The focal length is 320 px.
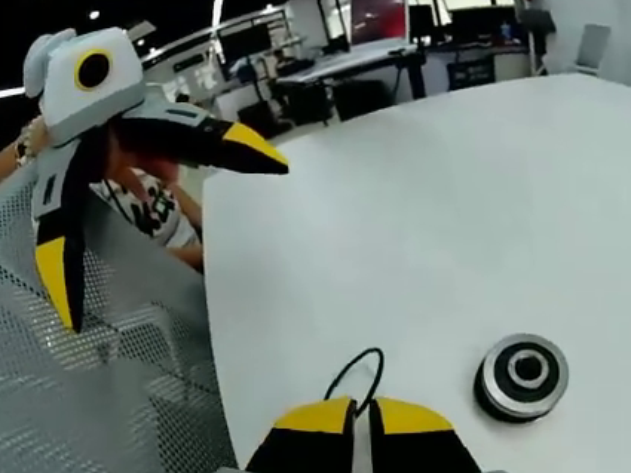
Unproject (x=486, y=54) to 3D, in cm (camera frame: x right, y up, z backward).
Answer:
(109.2, 125.5, -162.2)

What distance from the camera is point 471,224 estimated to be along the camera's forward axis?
222 mm

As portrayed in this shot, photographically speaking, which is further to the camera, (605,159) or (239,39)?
(239,39)

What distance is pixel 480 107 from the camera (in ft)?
1.542

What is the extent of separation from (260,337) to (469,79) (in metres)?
2.161

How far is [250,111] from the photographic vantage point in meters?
3.382

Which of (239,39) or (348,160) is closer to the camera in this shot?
(348,160)

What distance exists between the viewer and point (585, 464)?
0.068 meters

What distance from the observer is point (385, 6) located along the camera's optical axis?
21.93 inches

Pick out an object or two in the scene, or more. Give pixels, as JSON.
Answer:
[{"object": "thin ring", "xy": [348, 368]}]

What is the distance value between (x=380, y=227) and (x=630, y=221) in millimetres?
223

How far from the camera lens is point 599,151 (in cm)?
25.8

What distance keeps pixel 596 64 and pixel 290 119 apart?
3.131m

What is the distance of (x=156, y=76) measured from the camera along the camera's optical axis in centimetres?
429.0

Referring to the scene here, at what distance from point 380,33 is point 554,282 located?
0.687 metres

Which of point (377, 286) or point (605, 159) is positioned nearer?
point (377, 286)

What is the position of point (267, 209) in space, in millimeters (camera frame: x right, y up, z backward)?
(-52, 29, -339)

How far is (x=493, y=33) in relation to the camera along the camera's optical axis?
177.7 cm
